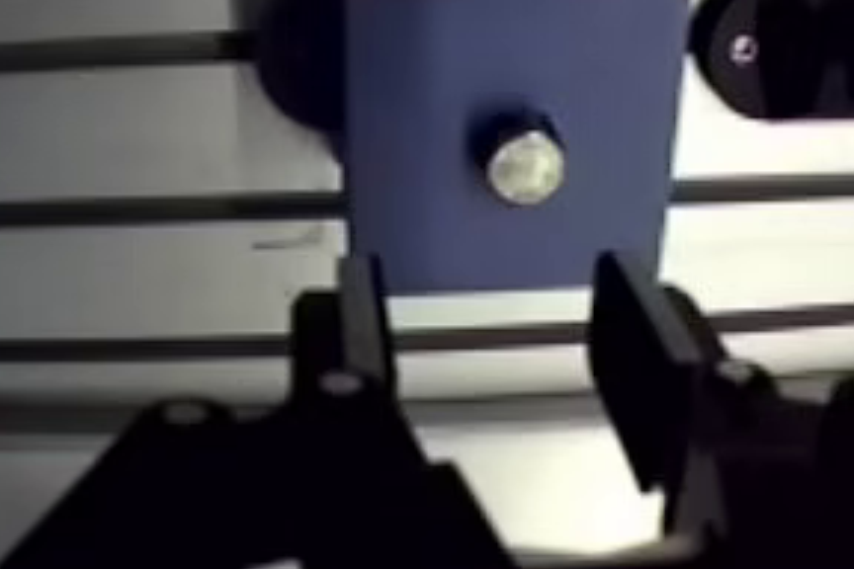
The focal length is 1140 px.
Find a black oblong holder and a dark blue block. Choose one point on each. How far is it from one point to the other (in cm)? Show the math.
Black oblong holder: at (825, 40), depth ≈ 27.8 cm
Dark blue block: at (514, 7), depth ≈ 23.3 cm
Difference across the image ≈ 9.6 cm
Depth difference = 27.8 - 23.3 = 4.5 cm
Distance = √(difference across the image² + depth difference²) = √(9.6² + 4.5²) = 10.6 cm
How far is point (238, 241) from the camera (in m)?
0.340
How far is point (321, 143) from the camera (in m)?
0.325
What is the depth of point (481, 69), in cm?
23.9
